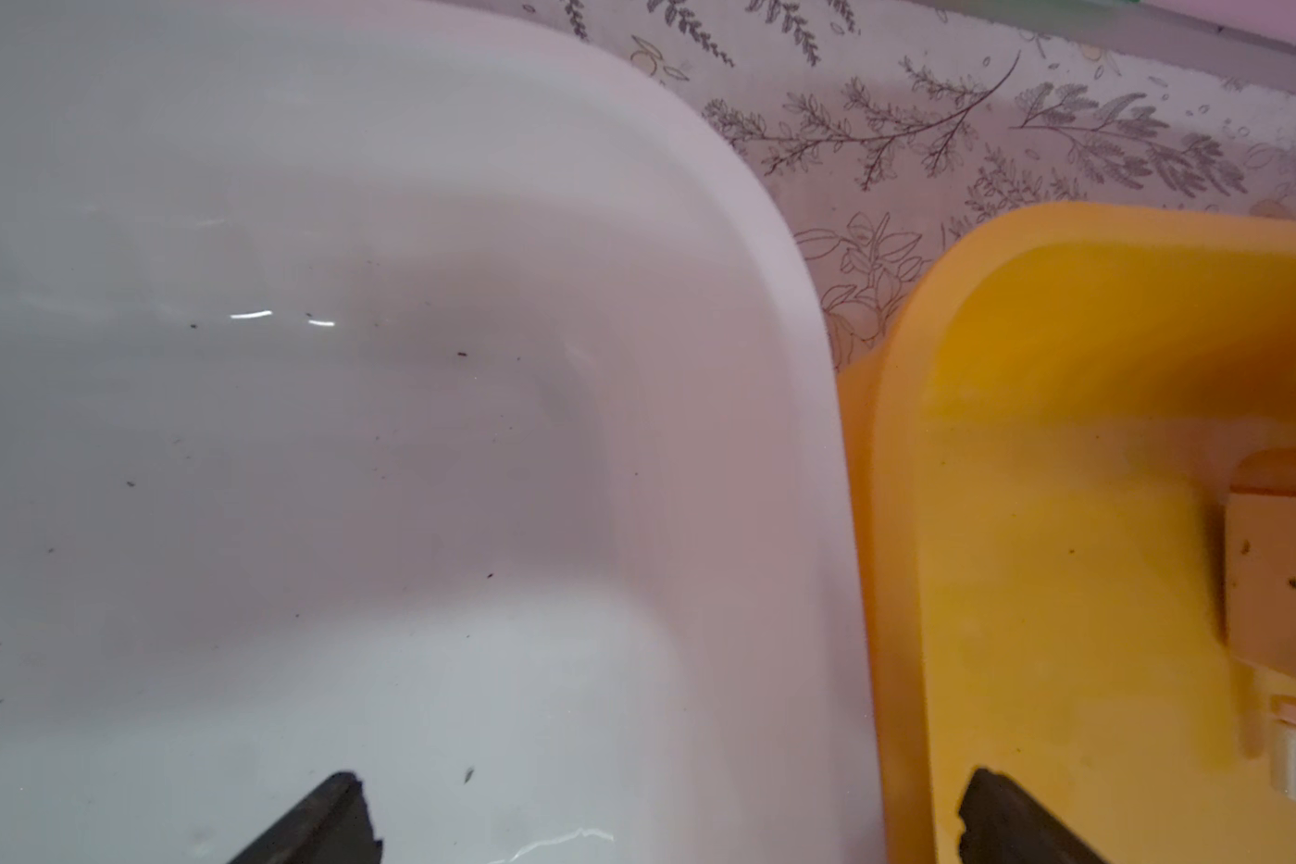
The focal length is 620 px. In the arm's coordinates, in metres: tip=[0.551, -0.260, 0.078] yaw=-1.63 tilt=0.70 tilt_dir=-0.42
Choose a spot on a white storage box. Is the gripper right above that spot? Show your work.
White storage box: pixel (291, 348)
Going straight down, the gripper lands at: (612, 707)
Offset right in the image ≈ -0.074 m
Offset up in the image ≈ 0.077 m
Image right, in the arm's axes = (cos(yaw), sin(yaw)) = (cos(-1.63), sin(-1.63)) = (-0.059, -0.998)
Image up, in the arm's axes = (-sin(yaw), cos(yaw)) = (0.998, -0.059)
Move = offset right * image right + offset up * image up = -0.074 * (-0.059, -0.998) + 0.077 * (0.998, -0.059) = (0.081, 0.069) m
New position = tip + move = (0.551, -0.260) + (0.081, 0.069) = (0.632, -0.191) m
Length of the move = sqrt(0.081^2 + 0.069^2) = 0.106 m
Lined up (within 0.02 m)? 0.106 >= 0.02, so no
